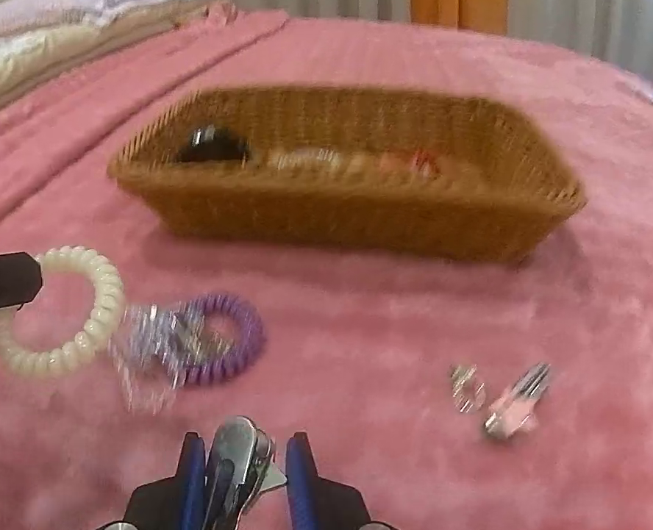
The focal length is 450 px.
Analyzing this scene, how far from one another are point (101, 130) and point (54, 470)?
419mm

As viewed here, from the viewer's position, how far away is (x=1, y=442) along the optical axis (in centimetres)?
15.8

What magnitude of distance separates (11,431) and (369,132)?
13.28 inches

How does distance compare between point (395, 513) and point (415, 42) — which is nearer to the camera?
point (395, 513)

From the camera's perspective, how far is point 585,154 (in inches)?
17.06

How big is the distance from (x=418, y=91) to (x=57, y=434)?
357mm

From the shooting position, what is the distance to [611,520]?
13.8 cm

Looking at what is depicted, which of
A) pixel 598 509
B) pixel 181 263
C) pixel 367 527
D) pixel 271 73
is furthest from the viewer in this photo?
pixel 271 73

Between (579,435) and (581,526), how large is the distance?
44 millimetres

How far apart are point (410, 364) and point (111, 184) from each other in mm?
299

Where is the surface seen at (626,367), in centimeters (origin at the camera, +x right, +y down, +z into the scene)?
(16.5, 4.6, 20.2)

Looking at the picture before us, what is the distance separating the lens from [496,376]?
19.9 cm

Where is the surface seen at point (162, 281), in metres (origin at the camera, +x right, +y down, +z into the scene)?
(-0.094, 0.008, 0.252)

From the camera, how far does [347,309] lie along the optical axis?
0.772 ft

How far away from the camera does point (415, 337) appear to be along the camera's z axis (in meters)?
0.219

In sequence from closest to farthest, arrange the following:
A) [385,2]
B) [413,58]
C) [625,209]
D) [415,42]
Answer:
[625,209] < [413,58] < [415,42] < [385,2]

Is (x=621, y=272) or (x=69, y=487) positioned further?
(x=621, y=272)

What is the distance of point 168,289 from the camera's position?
0.807 feet

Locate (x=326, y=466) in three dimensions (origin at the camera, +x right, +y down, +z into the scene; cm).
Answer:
(0.2, 7.6, 16.2)

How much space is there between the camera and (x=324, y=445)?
17.0 centimetres

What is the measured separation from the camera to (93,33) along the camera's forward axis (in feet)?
2.302

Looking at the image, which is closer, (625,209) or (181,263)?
(181,263)

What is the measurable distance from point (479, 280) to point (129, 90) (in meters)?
0.554
